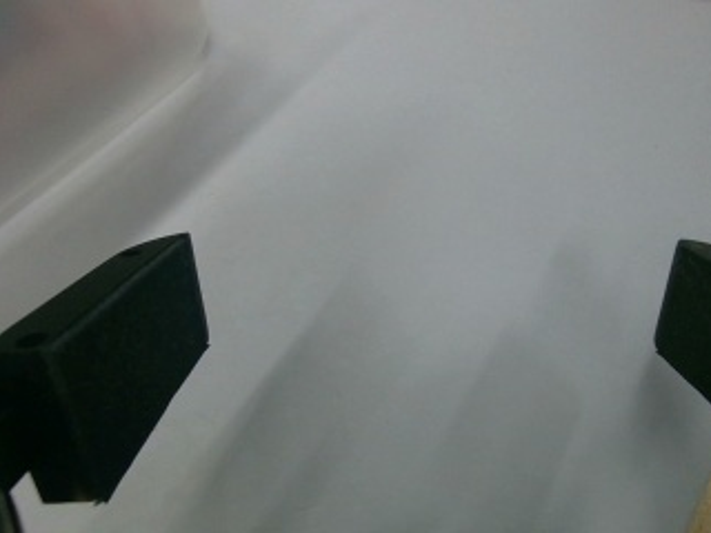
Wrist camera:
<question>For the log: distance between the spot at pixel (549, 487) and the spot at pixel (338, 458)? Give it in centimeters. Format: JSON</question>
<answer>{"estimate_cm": 4.8}</answer>
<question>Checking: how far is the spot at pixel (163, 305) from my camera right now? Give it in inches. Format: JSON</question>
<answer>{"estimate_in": 2.8}</answer>
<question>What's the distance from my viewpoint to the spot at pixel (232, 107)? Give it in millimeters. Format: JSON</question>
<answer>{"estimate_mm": 168}</answer>
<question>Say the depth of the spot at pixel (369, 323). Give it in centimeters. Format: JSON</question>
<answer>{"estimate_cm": 12.7}</answer>
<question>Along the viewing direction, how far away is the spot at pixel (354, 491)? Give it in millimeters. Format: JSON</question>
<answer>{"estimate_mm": 110}</answer>
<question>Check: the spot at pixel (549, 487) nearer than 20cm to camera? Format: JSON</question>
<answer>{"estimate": true}</answer>
